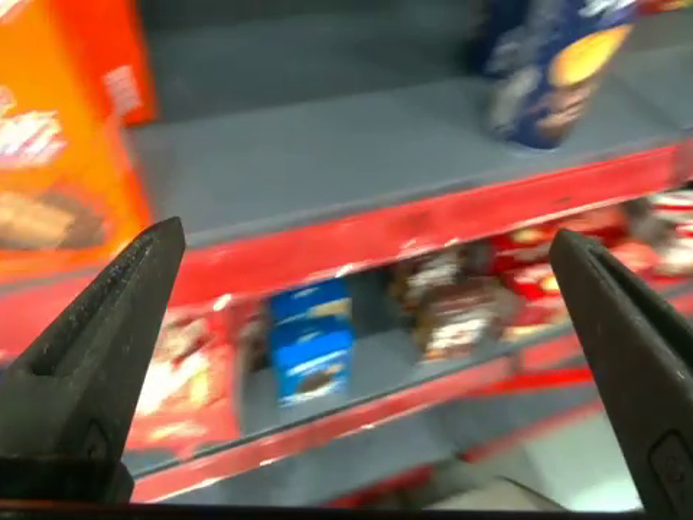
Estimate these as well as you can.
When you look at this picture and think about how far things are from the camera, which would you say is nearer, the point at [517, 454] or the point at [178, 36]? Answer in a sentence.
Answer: The nearer one is the point at [178, 36].
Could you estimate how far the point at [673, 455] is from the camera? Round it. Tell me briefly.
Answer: About 8 centimetres from the camera.
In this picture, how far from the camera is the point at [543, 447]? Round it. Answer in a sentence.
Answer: The camera is 104 centimetres from the point at [543, 447].
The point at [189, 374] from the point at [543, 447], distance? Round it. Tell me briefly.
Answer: ~90 centimetres
